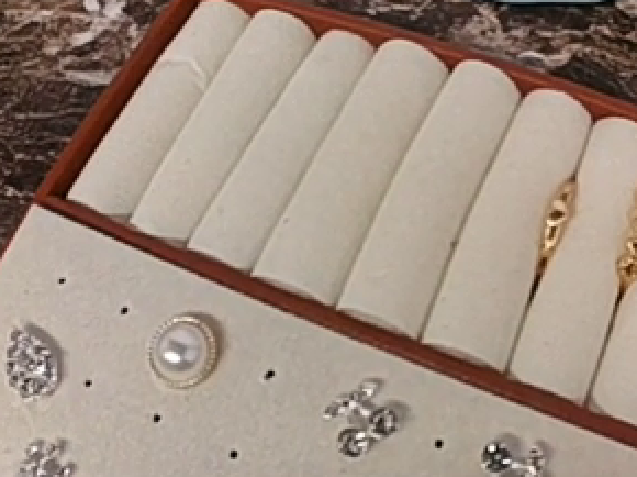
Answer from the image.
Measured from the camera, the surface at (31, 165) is 17.7 centimeters away.
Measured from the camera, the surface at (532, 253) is 12.5 centimeters away.
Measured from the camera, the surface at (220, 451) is 11.5 centimeters away.
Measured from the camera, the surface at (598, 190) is 12.8 centimeters away.
